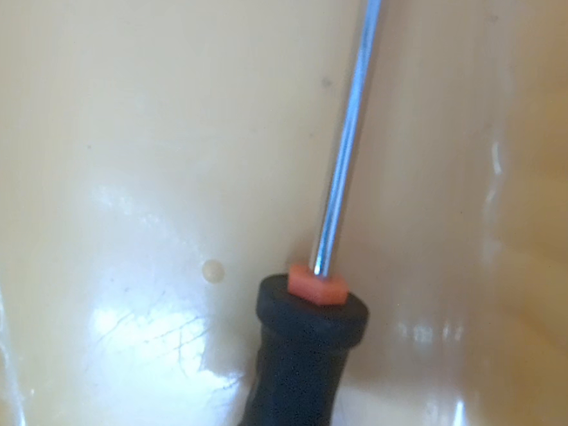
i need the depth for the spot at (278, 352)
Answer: approx. 9.7 centimetres
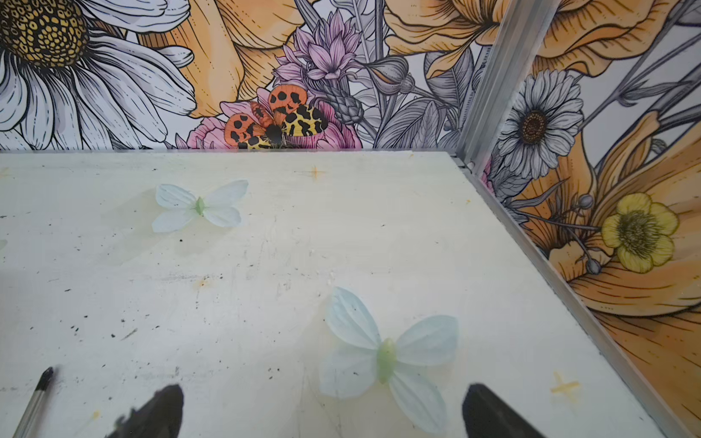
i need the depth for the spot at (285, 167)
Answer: approx. 37.1 centimetres
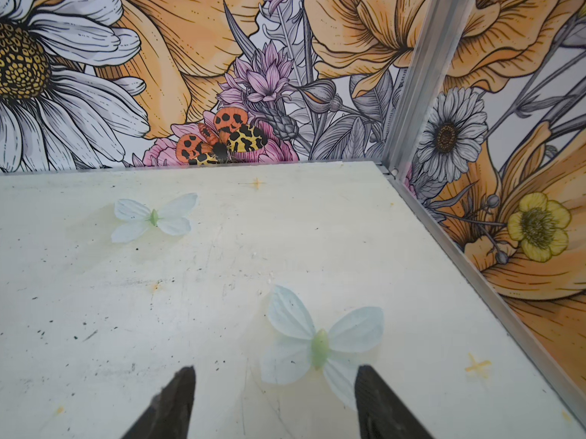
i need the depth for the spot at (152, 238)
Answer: approx. 28.3 centimetres
